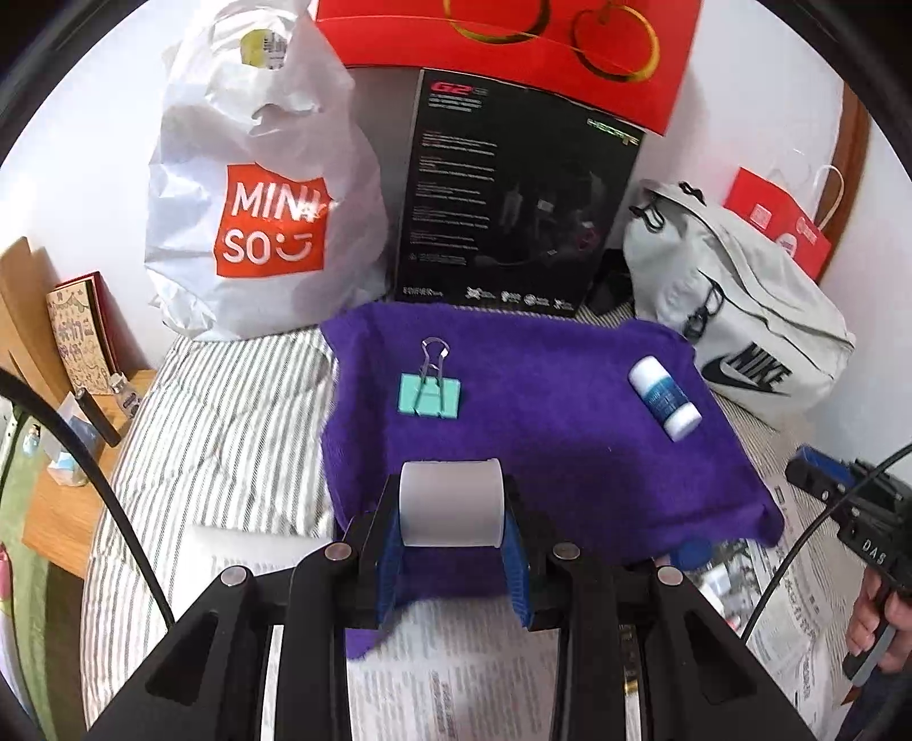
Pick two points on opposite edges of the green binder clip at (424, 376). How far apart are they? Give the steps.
Real span ≈ 3.8 cm
Endpoints: (402, 374), (456, 379)
Span in pixels = √((456 - 402)² + (379 - 374)²) = 54 px
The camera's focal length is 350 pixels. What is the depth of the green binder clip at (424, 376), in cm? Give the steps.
Depth = focal length · real span / span in pixels = 350 · 3.8 / 54 = 24.6 cm
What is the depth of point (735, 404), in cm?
33.9
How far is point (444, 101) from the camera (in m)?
0.20
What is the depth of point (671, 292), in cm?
30.7
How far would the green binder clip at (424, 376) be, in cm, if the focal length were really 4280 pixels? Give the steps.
Depth = focal length · real span / span in pixels = 4280 · 3.8 / 54 = 301.2 cm
